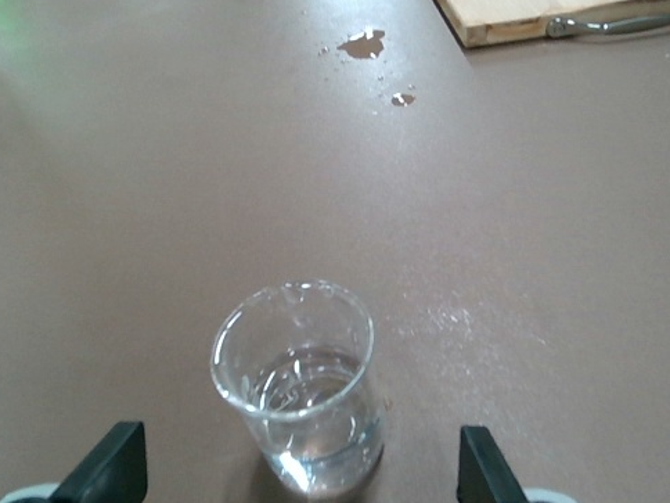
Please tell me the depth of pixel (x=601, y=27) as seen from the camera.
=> Around 0.372 m.
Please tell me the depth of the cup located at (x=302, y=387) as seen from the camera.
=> Around 0.200 m.
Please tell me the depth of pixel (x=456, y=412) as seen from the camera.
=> Around 0.195 m.
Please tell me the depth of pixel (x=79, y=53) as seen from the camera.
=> Around 0.499 m.
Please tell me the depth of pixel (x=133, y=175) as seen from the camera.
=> Around 0.337 m.
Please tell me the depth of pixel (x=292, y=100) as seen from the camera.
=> Around 0.376 m.
